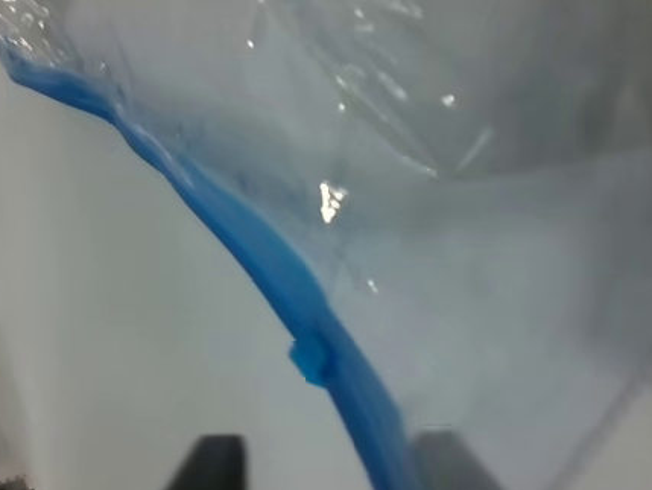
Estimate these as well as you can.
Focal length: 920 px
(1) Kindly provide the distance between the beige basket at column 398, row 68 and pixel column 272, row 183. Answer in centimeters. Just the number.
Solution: Not in view
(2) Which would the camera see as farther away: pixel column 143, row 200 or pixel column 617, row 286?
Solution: pixel column 143, row 200
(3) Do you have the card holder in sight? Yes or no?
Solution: No
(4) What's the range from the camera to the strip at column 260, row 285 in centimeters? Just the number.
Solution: 22.6
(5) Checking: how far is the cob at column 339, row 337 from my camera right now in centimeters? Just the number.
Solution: Not in the image
